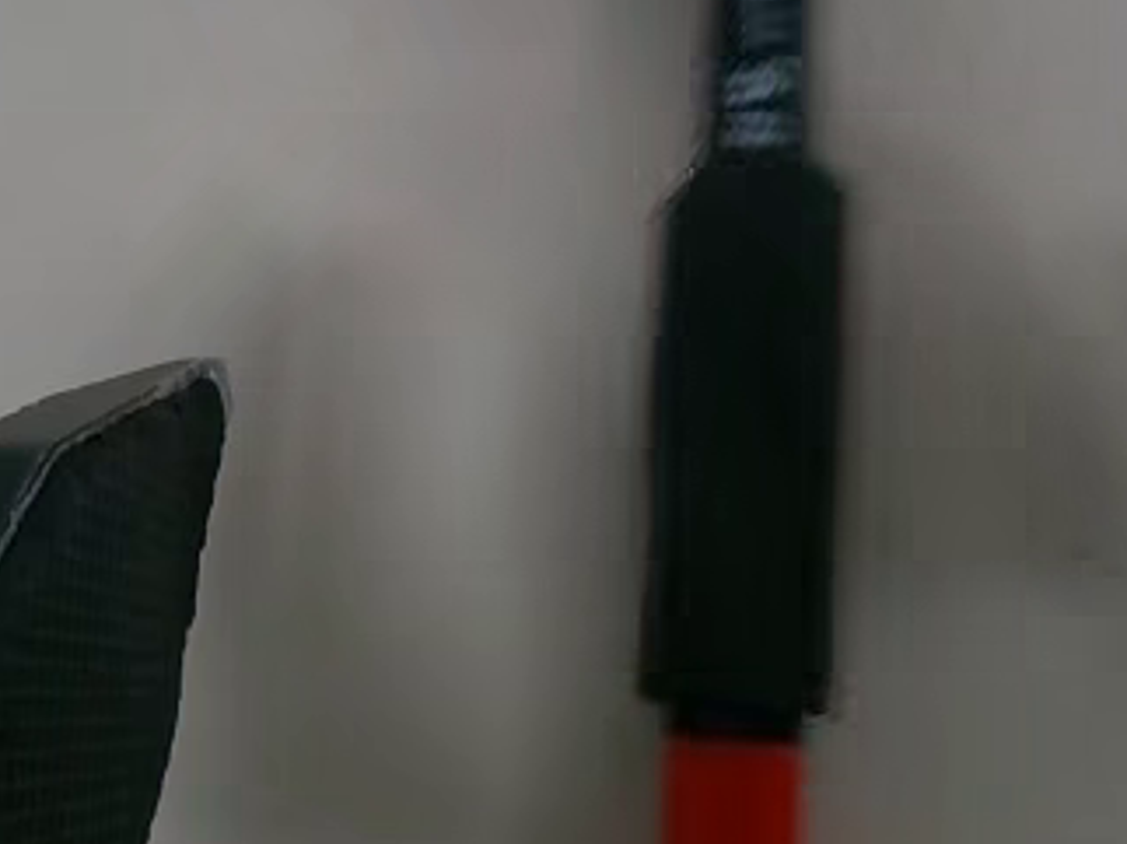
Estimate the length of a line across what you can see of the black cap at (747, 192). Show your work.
Real span ≈ 1.3 cm
Edges: (682, 190), (840, 197)
Apparent span = √((840 − 682)² + (197 − 190)²) = 158 px
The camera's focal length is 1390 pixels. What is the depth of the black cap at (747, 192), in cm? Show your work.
Distance from the camera = focal length × real span / apparent span = 1390 × 1.3 / 158 = 11.4 cm
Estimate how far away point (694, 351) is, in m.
0.107
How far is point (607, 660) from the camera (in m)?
0.109
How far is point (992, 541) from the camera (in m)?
0.107
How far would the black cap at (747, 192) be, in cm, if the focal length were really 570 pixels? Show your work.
Distance from the camera = focal length × real span / apparent span = 570 × 1.3 / 158 = 4.7 cm
